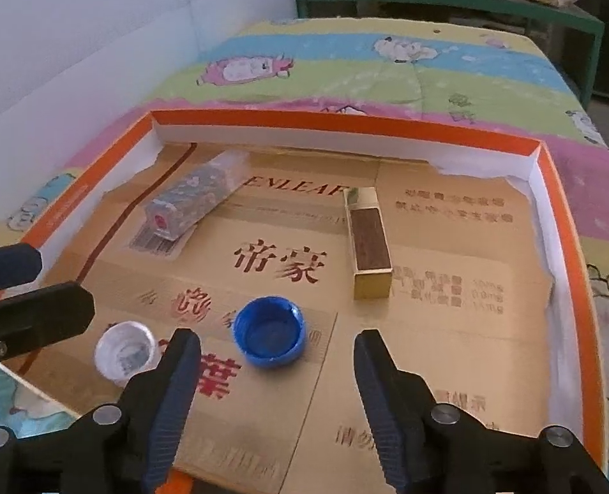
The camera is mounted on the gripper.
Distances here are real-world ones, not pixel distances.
The spot at pixel [556, 92] lies at a distance from the spot at pixel [409, 273] of about 338 millimetres.
The distance between the camera and the spot at pixel [438, 232] comes out to 209 millimetres.
Comparing the spot at pixel [136, 212] and the spot at pixel [272, 252], the smaller distance from the camera belongs to the spot at pixel [272, 252].
The range from the camera to the spot at pixel [556, 92] is 352 millimetres.
The image puts the spot at pixel [409, 273] at a depth of 190 millimetres.
The nearer to the camera, of the spot at pixel [415, 491] and the spot at pixel [46, 20], is the spot at pixel [415, 491].
A straight line from the spot at pixel [415, 491] to the spot at pixel [272, 252] would be 153 millimetres long.
From the spot at pixel [136, 212] to the spot at pixel [46, 20] it is 231 millimetres.
